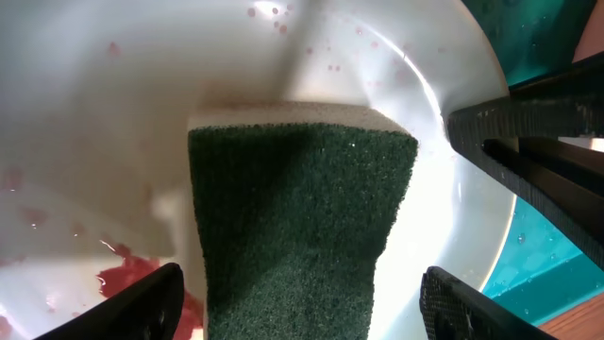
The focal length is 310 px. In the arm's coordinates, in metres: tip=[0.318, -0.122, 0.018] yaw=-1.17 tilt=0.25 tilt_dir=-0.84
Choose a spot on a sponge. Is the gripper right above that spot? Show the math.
Sponge: pixel (302, 227)
Going straight down, the gripper lands at: (299, 279)
Gap right in the picture ≈ -0.001 m
Gap up in the picture ≈ 0.023 m
Picture right, in the arm's axes = (cos(yaw), sin(yaw)) = (cos(-1.17), sin(-1.17)) = (0.390, -0.921)
Picture up, in the arm's axes = (-sin(yaw), cos(yaw)) = (0.921, 0.390)
Move = gap right × picture right + gap up × picture up = -0.001 × (0.390, -0.921) + 0.023 × (0.921, 0.390) = (0.021, 0.010) m
Goal = tip + move = (0.318, -0.122) + (0.021, 0.010) = (0.339, -0.112) m
Length of the move = √(0.021² + 0.010²) = 0.023 m
Lined up (within 0.02 m)? 0.023 ≥ 0.02, so no
